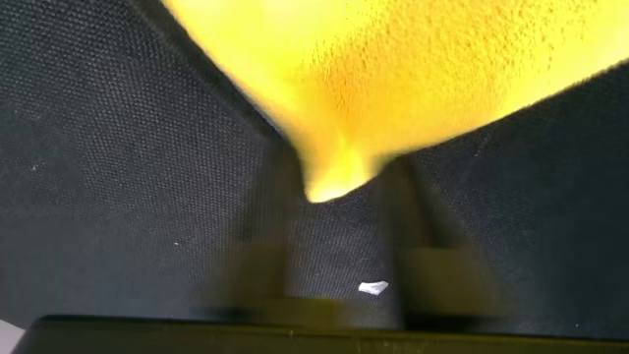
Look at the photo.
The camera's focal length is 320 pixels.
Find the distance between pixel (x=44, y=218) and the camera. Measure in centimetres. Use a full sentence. From the viewpoint of this photo, pixel (x=44, y=218) is 16.8 centimetres away.
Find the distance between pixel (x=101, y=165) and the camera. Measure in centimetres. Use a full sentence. From the viewpoint of this photo, pixel (x=101, y=165) is 14.5 centimetres away.
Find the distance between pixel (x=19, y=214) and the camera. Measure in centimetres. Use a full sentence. From the viewpoint of this photo, pixel (x=19, y=214) is 16.8 centimetres away.
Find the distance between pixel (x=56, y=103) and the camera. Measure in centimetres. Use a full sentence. From the viewpoint of this photo, pixel (x=56, y=103) is 12.8 centimetres away.
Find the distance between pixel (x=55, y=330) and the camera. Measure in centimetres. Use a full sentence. From the viewpoint of this photo, pixel (x=55, y=330) is 5.5 centimetres away.
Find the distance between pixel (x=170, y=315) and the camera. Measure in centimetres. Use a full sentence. From the viewpoint of this photo, pixel (x=170, y=315) is 21.1 centimetres away.
